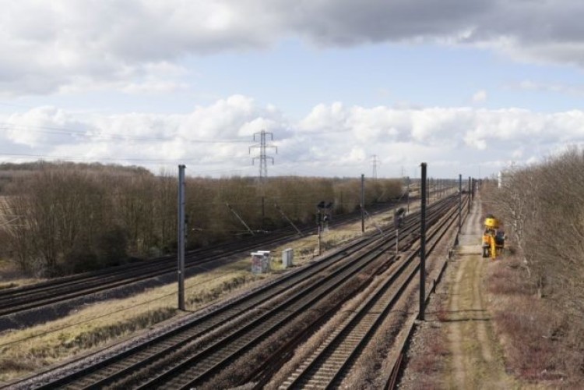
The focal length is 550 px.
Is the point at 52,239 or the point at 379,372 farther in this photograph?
the point at 52,239

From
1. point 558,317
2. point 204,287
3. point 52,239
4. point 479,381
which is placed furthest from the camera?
point 52,239

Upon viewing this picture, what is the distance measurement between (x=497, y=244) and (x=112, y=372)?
31573mm

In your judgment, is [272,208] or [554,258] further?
[272,208]

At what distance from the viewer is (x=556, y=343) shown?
1886cm

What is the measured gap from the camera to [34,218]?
38781 millimetres

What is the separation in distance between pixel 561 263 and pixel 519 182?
15.6m

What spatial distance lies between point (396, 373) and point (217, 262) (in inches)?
1062

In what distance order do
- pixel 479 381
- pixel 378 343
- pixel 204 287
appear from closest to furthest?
pixel 479 381
pixel 378 343
pixel 204 287

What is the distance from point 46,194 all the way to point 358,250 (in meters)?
24.3

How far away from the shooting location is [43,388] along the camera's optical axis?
14.2m

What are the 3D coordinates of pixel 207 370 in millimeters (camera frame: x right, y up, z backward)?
(-2417, -5002, -15664)

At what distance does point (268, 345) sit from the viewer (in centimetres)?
1842

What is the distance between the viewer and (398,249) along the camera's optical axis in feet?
146

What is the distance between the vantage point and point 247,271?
3600 cm

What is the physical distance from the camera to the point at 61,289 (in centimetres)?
3098

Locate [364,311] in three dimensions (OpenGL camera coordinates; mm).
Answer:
(3086, -4987, -23453)

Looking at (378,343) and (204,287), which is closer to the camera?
(378,343)

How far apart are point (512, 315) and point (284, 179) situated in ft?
187

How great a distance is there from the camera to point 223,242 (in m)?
55.2

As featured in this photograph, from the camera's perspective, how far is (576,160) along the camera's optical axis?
29000 mm

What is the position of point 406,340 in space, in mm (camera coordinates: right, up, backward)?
(3953, -5032, -18969)

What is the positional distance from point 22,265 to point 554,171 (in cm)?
3525
